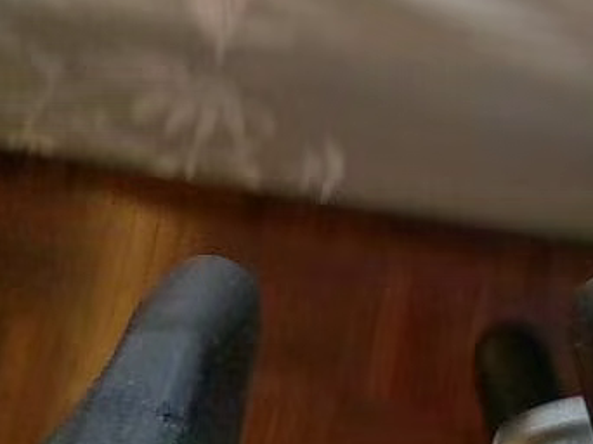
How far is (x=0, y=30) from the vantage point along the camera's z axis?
1.065 feet

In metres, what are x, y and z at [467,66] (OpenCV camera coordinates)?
(0.067, -0.061, 0.271)

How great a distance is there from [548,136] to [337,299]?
16.32 inches

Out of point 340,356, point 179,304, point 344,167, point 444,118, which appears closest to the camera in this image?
point 179,304

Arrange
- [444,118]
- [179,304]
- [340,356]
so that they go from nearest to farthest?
[179,304]
[444,118]
[340,356]

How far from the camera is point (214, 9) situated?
28.6cm

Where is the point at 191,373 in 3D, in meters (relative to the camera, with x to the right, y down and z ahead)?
(-0.010, 0.015, 0.069)

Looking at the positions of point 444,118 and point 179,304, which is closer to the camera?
point 179,304

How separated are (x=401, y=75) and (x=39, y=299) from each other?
0.562 meters

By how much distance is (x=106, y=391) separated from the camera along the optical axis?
0.222 feet

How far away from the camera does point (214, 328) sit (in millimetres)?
79

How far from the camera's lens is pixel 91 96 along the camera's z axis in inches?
14.58

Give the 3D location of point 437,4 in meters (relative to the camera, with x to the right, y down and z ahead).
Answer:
(0.053, -0.082, 0.261)

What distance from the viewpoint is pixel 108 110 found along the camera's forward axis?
1.263 ft

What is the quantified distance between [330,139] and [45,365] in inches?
19.64

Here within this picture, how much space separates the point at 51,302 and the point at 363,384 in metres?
0.328

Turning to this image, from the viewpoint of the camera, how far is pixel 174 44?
302mm

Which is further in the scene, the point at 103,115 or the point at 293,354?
the point at 293,354

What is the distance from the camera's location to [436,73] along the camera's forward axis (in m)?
0.277

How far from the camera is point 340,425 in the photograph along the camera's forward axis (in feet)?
2.191

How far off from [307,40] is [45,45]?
0.406 ft

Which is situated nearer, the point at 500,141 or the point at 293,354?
the point at 500,141

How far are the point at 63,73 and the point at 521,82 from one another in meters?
0.217
